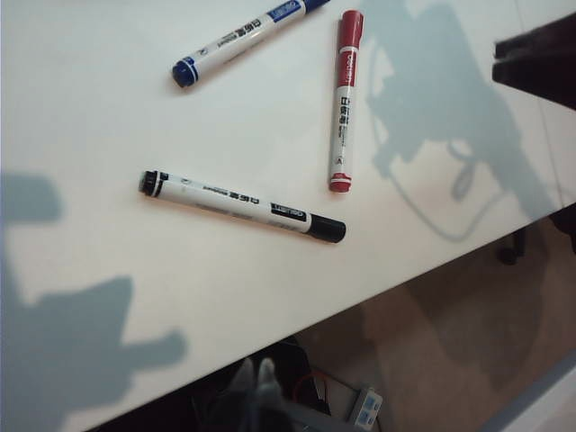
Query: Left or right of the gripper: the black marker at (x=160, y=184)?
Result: left
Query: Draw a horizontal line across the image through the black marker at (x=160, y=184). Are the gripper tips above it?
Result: no
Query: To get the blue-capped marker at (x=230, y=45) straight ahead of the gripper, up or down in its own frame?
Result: up
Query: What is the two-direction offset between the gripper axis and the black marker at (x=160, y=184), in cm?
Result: 7.1 left / 2.0 down
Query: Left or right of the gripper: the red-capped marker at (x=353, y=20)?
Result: right
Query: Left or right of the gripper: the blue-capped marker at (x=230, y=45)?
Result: left
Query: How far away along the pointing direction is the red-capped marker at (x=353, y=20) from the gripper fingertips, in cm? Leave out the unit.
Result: 29.2
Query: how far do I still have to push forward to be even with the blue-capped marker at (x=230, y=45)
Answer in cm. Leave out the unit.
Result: 22.7
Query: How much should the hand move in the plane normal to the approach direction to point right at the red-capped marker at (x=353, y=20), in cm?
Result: 5.2 right / 5.8 up
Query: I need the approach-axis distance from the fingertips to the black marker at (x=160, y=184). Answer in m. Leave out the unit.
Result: 0.153
